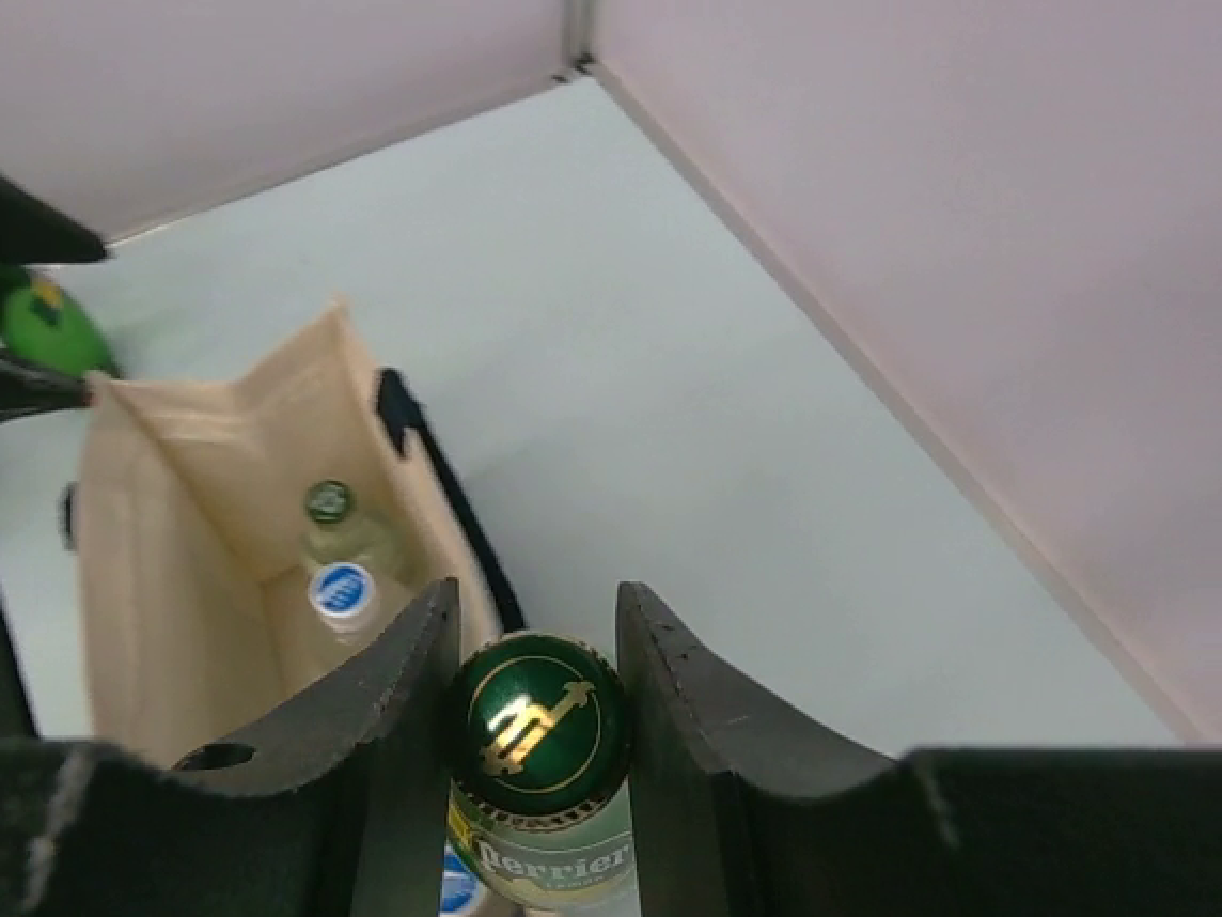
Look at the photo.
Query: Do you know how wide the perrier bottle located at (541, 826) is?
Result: 0.024 meters.
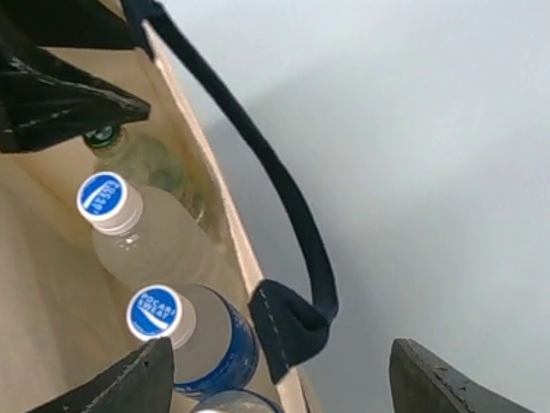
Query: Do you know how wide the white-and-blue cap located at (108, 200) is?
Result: 0.035 meters.
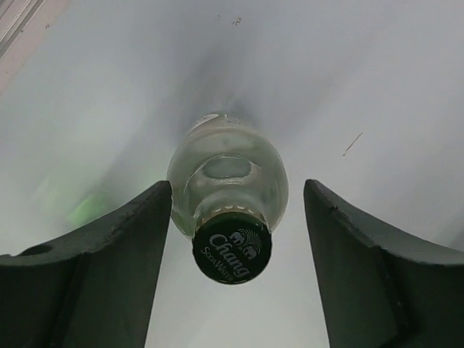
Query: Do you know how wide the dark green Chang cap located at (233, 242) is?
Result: 0.027 meters.
